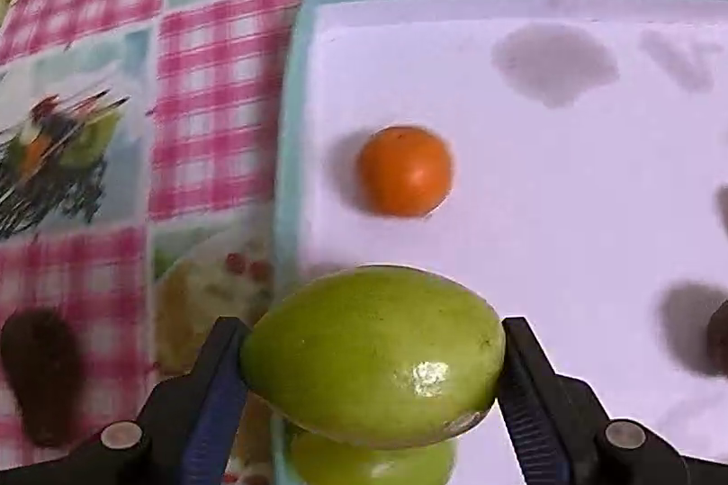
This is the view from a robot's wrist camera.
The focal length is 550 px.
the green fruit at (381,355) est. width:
4.8 centimetres.
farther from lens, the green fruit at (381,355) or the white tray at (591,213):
The white tray.
